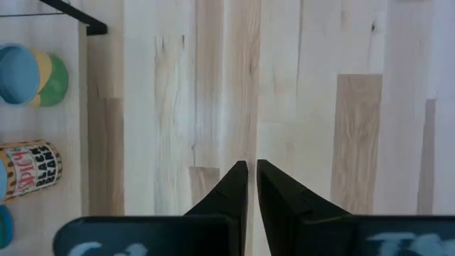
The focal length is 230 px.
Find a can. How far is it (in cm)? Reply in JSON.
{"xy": [30, 159], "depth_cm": 24.1}
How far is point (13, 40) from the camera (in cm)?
27.8
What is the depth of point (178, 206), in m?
0.301
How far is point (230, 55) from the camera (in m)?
0.278
